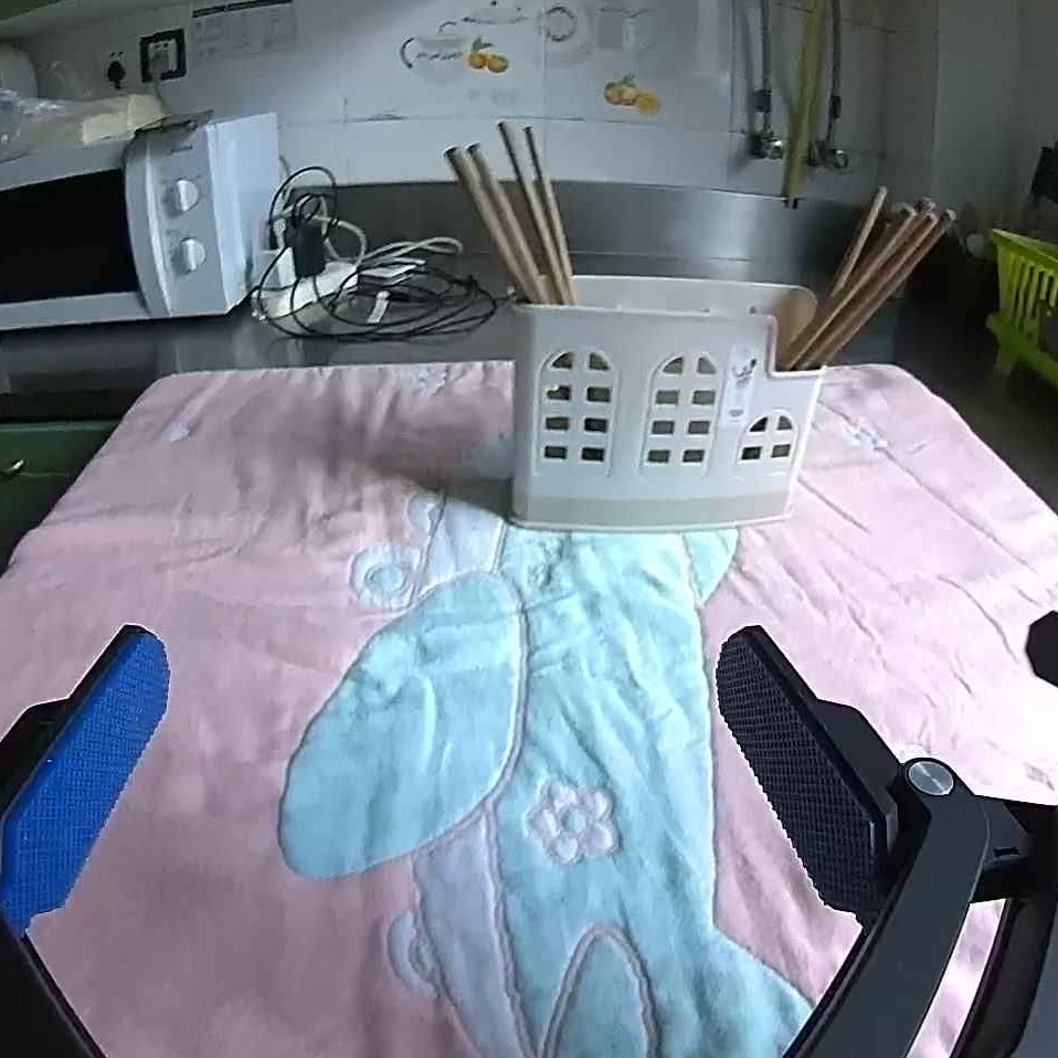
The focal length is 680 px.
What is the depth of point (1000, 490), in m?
0.423
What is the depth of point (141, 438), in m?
0.527
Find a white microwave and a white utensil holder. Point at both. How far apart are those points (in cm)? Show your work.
White microwave: at (150, 225), depth ≈ 74.1 cm
White utensil holder: at (659, 415), depth ≈ 37.5 cm
Gap across the image ≈ 53.5 cm
Depth gap = 74.1 - 37.5 = 36.6 cm
Distance = √(gap across the image² + depth gap²) = √(53.5² + 36.6²) = 64.8 cm
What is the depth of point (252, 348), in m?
0.753
